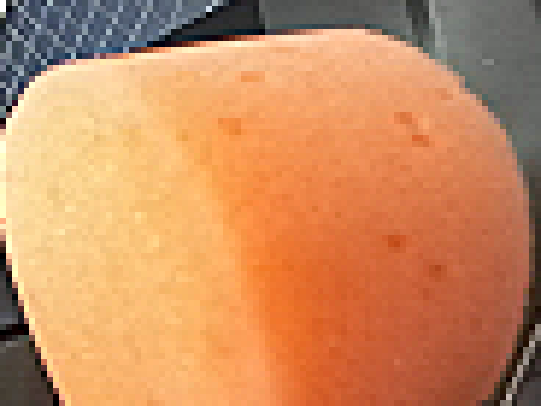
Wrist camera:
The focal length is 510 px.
[request] From the spot at (2, 267), how far is the spot at (443, 2)?
(1) 0.59 meters
(2) 1.04 meters
(3) 0.34 meters
(4) 1.82 meters
[reply] (2) 1.04 meters
[request] Could you estimate how far the spot at (326, 2) is from the camera?
(1) 0.80 meters
(2) 1.33 meters
(3) 0.48 meters
[reply] (3) 0.48 meters
[request] How far is the spot at (132, 14) away from the spot at (326, 2)?
(1) 0.19 meters
(2) 0.51 meters
(3) 0.31 meters
(4) 0.83 meters
[reply] (2) 0.51 meters
